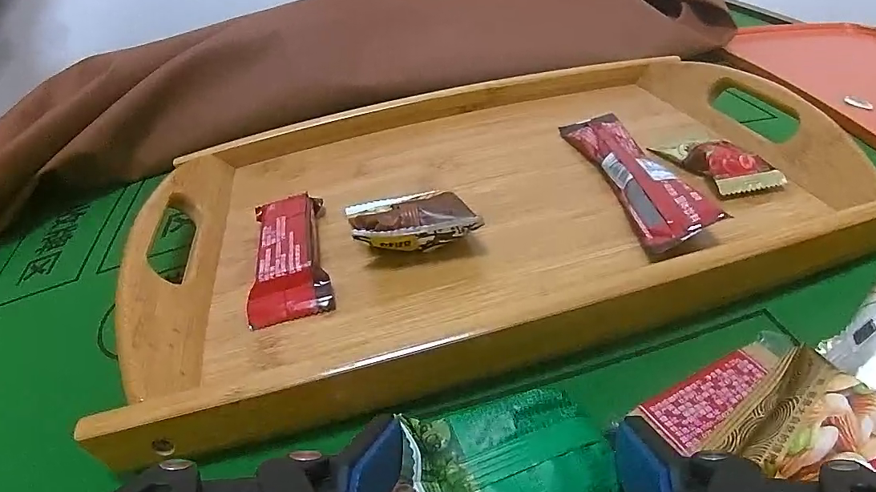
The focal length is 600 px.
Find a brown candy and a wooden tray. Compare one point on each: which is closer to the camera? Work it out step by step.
Brown candy: pixel (413, 223), depth ≈ 24.6 cm
Wooden tray: pixel (543, 300), depth ≈ 20.1 cm
Compare the depths: 20.1 < 24.6
Closer: wooden tray
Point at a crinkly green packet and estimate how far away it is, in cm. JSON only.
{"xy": [511, 476], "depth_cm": 15.2}
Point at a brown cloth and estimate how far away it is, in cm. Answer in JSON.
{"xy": [279, 51], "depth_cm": 41.7}
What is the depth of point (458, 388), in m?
0.21
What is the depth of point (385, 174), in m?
0.33
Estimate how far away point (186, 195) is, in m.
0.30
